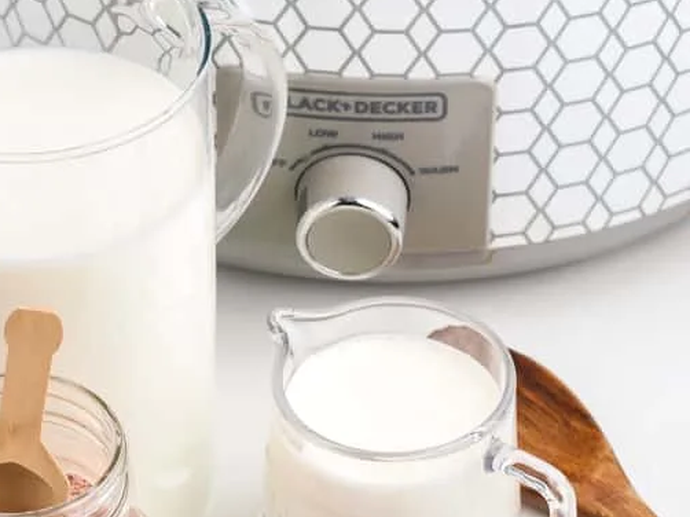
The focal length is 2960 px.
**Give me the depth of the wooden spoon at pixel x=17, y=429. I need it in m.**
About 0.868 m.

